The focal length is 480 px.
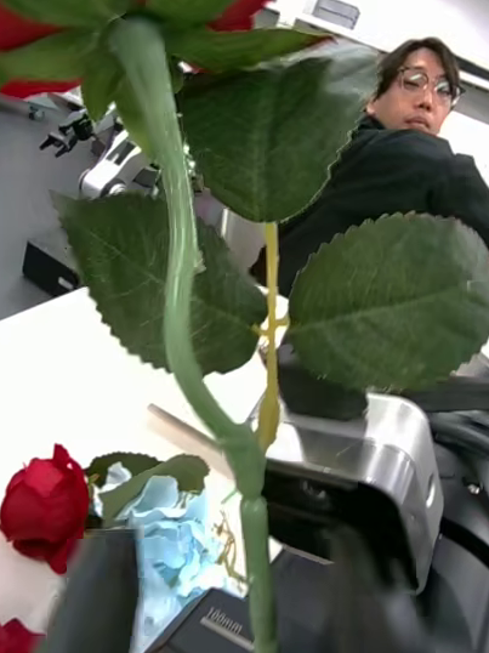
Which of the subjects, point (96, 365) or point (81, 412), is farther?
point (96, 365)

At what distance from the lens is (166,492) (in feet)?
1.151

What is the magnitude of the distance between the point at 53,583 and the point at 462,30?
5769mm

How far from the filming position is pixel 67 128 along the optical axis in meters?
1.911

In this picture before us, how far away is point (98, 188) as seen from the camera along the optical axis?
1881mm

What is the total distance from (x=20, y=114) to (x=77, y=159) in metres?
1.350

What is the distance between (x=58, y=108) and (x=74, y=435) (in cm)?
611.5

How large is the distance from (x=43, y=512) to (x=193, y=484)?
118mm

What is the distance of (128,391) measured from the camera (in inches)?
23.98

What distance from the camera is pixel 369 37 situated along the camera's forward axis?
15.901ft

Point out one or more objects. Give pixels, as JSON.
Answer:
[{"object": "smooth plastic stem", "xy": [182, 319]}]

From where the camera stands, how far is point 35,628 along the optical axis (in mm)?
348

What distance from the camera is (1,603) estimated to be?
1.157ft

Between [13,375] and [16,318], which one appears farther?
[16,318]

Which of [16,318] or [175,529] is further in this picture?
[16,318]

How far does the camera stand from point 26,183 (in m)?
3.328

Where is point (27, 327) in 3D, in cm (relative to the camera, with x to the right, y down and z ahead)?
(-29.6, 0.0, 64.4)

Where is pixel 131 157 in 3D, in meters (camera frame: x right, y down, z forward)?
(-0.470, -0.707, 1.946)
